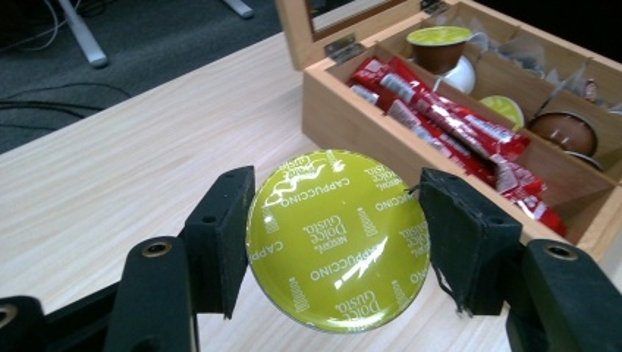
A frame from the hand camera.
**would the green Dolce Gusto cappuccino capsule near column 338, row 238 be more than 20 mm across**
yes

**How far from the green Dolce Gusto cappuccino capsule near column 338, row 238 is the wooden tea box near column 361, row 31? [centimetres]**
25.5 cm

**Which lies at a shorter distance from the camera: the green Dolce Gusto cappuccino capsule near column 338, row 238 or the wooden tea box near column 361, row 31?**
the green Dolce Gusto cappuccino capsule

